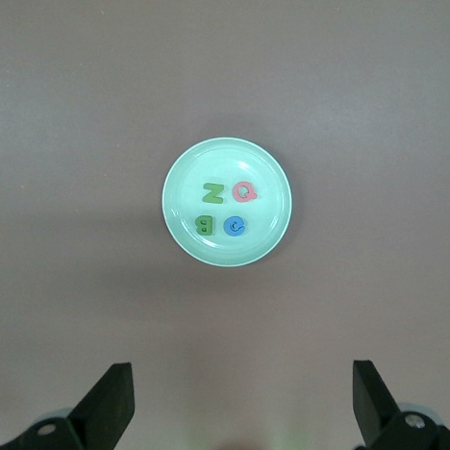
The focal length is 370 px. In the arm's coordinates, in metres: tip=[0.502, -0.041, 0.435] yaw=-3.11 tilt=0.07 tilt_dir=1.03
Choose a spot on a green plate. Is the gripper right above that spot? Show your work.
Green plate: at (225, 189)
Where the gripper would land: (268, 221)
Gap right in the picture: about -0.067 m
Gap up in the picture: about 0.051 m
Picture right, in the arm's axes = (cos(yaw), sin(yaw)) = (cos(-3.11), sin(-3.11)) = (-1.000, -0.032)
Picture up, in the arm's axes = (-sin(yaw), cos(yaw)) = (0.032, -1.000)
Move = gap right * picture right + gap up * picture up = -0.067 * (-1.000, -0.032) + 0.051 * (0.032, -1.000) = (0.069, -0.049) m
Target = tip + move = (0.502, -0.041) + (0.069, -0.049) = (0.571, -0.090) m
Length of the move = sqrt(0.069^2 + (-0.049)^2) = 0.085 m
Lined up (within 0.02 m)? 0.085 >= 0.02, so no
